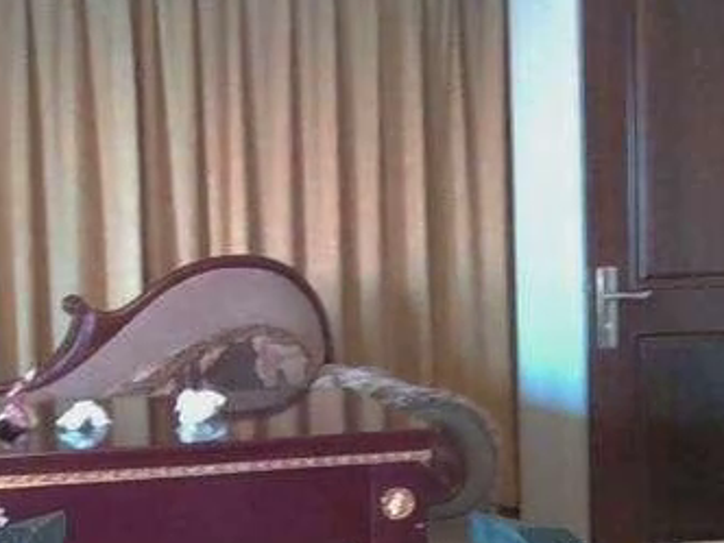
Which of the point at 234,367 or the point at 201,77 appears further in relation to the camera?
the point at 201,77

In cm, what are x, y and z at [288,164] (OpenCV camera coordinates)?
(-28.8, -41.0, 333.2)

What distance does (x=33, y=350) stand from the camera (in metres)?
3.00

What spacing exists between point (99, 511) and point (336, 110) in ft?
8.39

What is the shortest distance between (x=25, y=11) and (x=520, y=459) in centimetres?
241.1

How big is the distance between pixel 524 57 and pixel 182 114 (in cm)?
122.6

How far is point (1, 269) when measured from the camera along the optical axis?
297.1 centimetres

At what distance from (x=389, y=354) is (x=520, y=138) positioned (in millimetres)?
956

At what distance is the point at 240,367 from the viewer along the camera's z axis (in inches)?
94.71

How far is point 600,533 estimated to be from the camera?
2.60m

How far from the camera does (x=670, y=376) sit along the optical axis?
263.4 centimetres

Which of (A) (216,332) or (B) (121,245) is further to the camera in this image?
(B) (121,245)

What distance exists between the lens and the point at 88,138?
3080 millimetres

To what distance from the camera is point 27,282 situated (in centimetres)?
299.9

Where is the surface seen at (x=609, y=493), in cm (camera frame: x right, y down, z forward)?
(72.6, 66.5, 262.6)

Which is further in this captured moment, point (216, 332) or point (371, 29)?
point (371, 29)

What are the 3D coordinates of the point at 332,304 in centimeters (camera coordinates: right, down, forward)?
(-12.0, 13.0, 336.1)

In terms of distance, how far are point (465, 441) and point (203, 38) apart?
198.2 cm

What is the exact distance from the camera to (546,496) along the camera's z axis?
9.591 ft

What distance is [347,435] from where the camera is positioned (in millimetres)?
1106

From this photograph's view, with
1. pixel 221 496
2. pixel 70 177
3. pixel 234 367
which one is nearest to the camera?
pixel 221 496

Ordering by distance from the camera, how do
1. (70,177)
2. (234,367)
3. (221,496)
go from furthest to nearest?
1. (70,177)
2. (234,367)
3. (221,496)

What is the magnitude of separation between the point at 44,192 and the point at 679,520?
2.36 metres
